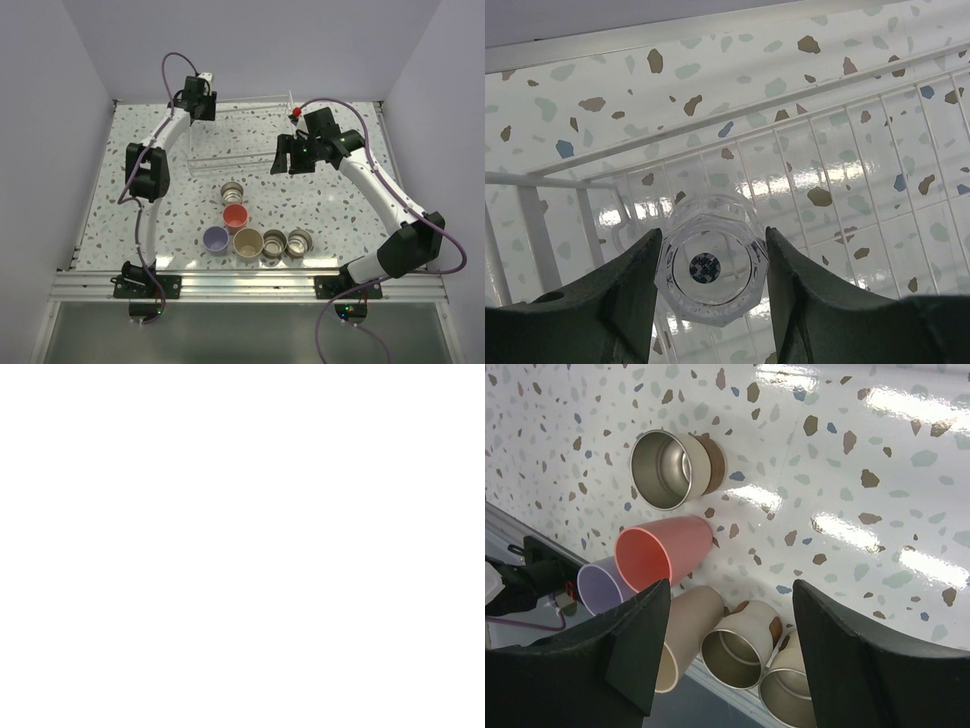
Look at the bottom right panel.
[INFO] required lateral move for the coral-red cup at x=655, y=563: left
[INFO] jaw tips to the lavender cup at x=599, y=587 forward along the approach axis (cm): 13
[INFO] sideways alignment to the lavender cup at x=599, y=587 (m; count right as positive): -0.18
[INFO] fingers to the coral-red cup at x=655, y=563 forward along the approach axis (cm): 14
